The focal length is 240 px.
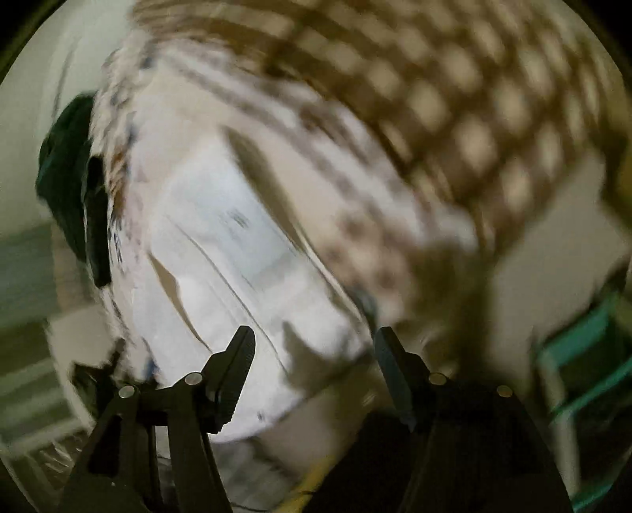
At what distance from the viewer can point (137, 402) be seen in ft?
0.172

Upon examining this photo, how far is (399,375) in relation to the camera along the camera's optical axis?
75mm

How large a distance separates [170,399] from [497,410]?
9.9 centimetres

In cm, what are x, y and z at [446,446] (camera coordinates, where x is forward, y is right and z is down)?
(4.1, 3.3, 4.4)

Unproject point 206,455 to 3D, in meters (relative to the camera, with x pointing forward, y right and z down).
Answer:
(0.040, -0.025, 0.044)

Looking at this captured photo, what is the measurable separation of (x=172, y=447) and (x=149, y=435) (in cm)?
2.1

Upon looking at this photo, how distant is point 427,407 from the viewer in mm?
61

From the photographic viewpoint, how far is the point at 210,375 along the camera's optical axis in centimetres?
7.4

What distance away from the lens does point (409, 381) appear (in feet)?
0.226

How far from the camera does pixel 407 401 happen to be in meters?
0.065

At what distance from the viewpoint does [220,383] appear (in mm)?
70

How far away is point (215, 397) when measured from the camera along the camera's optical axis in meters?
0.065

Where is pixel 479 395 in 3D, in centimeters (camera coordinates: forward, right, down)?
(5.5, 5.2, 4.0)

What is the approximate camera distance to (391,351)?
0.086 m
